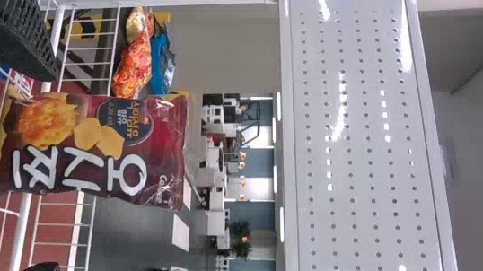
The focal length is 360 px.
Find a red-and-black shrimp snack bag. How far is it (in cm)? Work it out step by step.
Pixel: (102, 145)
Endpoints: (83, 190), (88, 96)
Apparent size = √((88 − 83)² + (190 − 96)²) = 94 px
True size ≈ 11.6 cm
Depth = focal length × true size ÷ apparent size = 360 × 11.6 ÷ 94 = 44.4 cm
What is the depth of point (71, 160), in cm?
40.4
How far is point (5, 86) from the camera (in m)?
0.432
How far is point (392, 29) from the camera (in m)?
0.483
